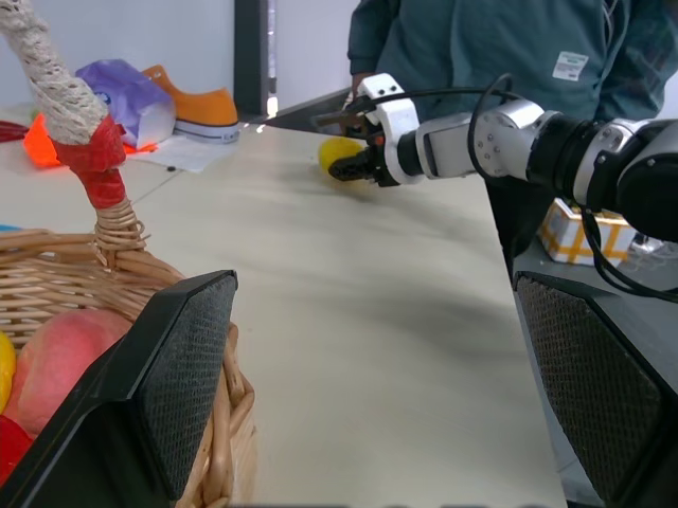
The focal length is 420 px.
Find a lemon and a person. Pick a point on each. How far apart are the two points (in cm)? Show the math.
Lemon: pixel (339, 156), depth ~ 51.8 cm
Person: pixel (498, 43), depth ~ 76.5 cm
Gap in the image plane ~ 39.8 cm
Depth gap = 76.5 - 51.8 = 24.7 cm
Distance = sqrt(gap in the image plane**2 + depth gap**2) = sqrt(39.8**2 + 24.7**2) = 46.8 cm
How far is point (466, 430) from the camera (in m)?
0.244
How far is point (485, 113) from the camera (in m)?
0.361
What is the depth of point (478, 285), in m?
0.374
